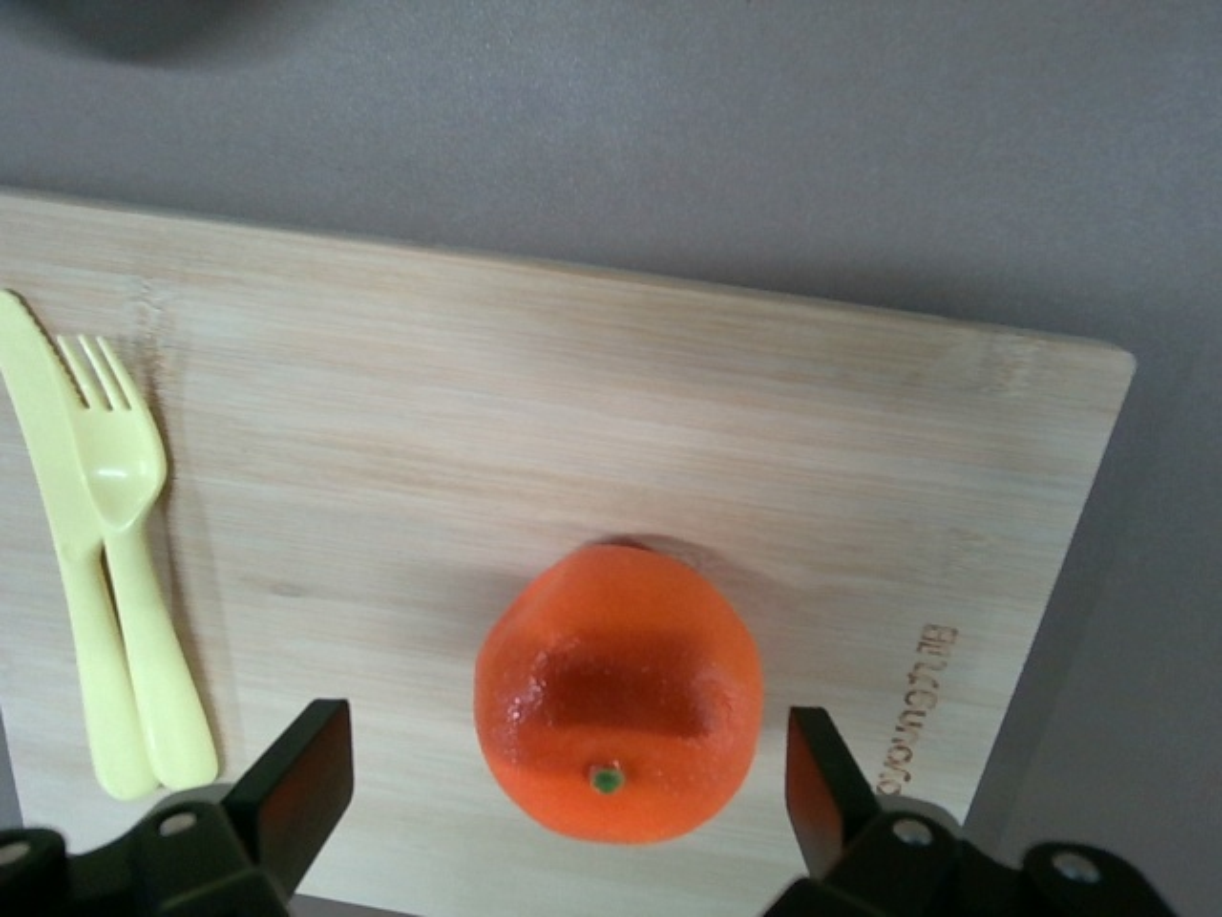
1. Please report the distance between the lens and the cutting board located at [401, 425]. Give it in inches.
8.2 in
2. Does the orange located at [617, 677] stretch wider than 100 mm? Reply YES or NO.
NO
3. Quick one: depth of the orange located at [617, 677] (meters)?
0.169 m
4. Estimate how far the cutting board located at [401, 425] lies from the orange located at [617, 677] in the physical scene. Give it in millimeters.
94 mm
